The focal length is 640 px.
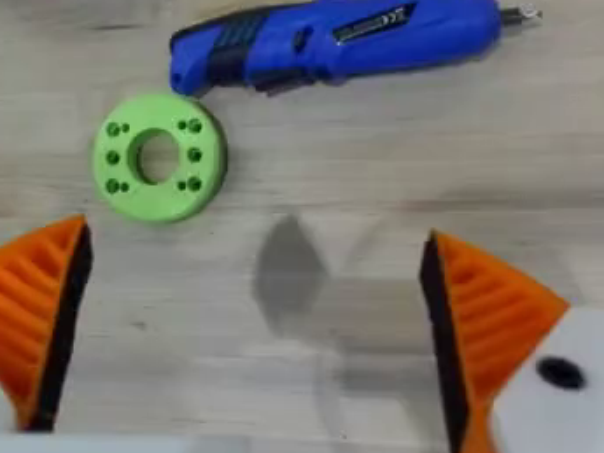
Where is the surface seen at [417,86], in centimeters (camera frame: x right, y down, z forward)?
(7.3, -9.0, 41.7)

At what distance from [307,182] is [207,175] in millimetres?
66

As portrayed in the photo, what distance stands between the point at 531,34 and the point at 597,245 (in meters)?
0.136

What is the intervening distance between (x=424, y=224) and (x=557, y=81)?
119 mm

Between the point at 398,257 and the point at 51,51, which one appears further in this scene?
the point at 51,51

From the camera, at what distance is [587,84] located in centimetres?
40.6

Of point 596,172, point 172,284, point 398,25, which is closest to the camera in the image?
point 398,25

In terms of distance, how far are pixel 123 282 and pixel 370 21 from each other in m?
0.236

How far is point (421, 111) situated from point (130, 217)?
8.16 inches

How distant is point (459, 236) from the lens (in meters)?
0.411

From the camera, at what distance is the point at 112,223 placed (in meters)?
0.438

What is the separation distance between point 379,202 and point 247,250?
3.61 inches

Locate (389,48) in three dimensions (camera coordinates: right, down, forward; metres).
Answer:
(0.051, -0.107, 0.383)

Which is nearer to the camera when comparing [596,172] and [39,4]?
[596,172]

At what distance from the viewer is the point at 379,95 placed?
1.378 ft

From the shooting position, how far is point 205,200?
1.374 feet

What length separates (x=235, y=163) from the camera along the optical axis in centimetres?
42.9

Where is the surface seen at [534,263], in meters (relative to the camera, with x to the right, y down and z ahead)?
(0.140, 0.022, 0.407)

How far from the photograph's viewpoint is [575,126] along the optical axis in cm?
40.6

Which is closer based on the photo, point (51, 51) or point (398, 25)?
point (398, 25)

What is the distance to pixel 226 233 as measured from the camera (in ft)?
1.406

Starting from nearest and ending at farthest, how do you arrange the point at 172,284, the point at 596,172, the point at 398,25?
the point at 398,25
the point at 596,172
the point at 172,284

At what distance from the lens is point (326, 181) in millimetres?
422
